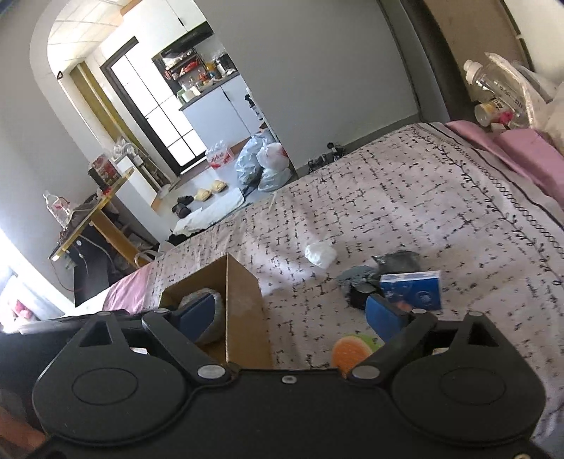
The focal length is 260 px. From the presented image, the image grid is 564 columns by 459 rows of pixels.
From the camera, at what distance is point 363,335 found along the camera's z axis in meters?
0.282

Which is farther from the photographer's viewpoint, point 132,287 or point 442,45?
point 132,287

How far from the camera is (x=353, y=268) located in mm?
372

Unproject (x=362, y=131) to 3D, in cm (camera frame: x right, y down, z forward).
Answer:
(46.0, -63.3, 151.7)

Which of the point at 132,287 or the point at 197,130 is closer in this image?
the point at 132,287

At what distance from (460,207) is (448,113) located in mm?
378

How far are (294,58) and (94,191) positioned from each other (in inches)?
59.46

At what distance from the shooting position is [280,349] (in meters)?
0.339

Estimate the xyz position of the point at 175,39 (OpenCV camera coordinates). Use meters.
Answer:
(-1.167, -1.983, 1.970)

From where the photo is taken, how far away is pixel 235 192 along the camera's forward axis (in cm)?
194.8

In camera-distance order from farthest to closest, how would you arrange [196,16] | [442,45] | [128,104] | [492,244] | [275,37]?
[128,104] > [196,16] > [275,37] > [442,45] > [492,244]

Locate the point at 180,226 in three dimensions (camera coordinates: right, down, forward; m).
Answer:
(-0.874, -0.059, 2.000)

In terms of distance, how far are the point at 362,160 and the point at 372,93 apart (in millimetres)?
1106

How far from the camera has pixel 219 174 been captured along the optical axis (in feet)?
8.005

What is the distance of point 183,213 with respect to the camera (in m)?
2.138

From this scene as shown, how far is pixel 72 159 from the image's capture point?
128.5 centimetres

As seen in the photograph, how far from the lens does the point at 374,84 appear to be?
4.392 feet

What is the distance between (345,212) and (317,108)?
1149mm

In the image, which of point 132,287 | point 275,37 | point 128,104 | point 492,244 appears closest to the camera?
point 492,244

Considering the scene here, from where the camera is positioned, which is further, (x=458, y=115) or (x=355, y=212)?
(x=458, y=115)

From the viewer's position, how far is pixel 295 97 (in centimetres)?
136.2

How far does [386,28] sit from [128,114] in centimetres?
301.2

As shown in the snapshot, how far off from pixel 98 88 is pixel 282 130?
276.0 cm
